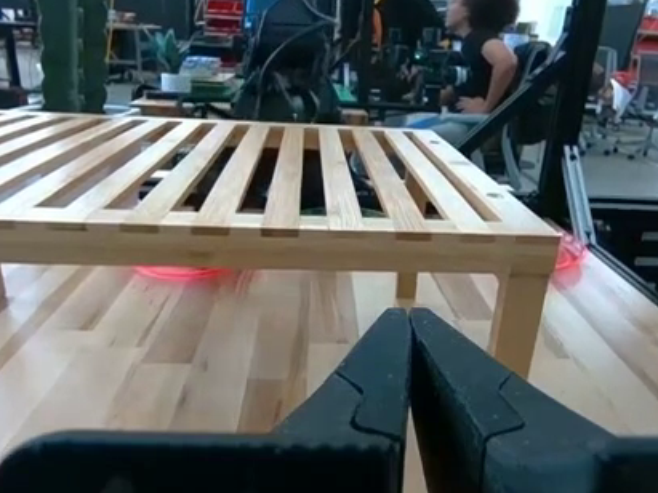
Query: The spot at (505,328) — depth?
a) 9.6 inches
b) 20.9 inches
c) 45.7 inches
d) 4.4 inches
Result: a) 9.6 inches
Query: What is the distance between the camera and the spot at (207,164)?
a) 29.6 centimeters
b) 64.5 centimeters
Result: a) 29.6 centimeters
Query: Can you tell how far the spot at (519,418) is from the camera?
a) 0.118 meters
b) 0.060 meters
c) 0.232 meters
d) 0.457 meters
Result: b) 0.060 meters
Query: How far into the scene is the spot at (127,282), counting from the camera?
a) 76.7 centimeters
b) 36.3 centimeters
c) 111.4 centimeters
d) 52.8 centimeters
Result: d) 52.8 centimeters
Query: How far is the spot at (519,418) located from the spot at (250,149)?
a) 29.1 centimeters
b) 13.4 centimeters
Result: a) 29.1 centimeters
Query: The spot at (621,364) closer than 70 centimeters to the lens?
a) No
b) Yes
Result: b) Yes
